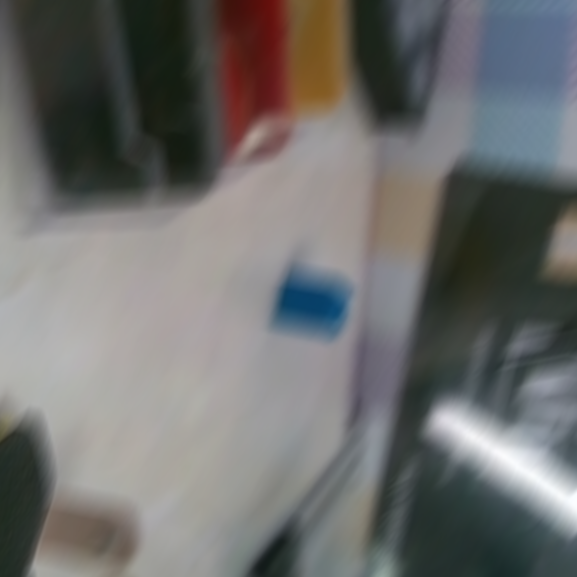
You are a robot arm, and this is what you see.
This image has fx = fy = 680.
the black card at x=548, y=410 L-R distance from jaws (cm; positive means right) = 4.2
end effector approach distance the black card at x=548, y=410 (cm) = 2.6
